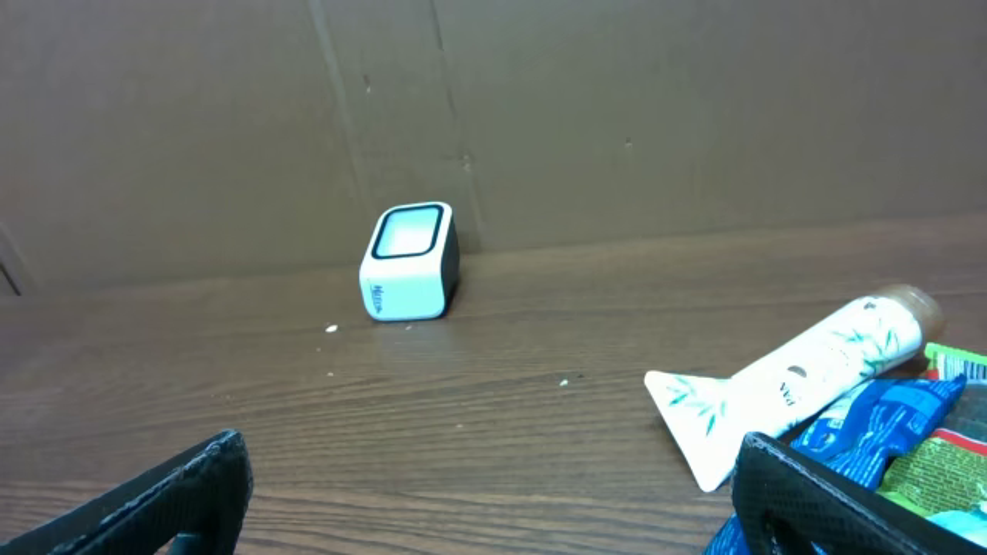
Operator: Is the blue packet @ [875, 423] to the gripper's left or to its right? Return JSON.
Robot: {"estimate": "right"}
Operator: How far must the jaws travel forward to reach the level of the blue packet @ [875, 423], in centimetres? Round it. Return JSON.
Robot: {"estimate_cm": 13}
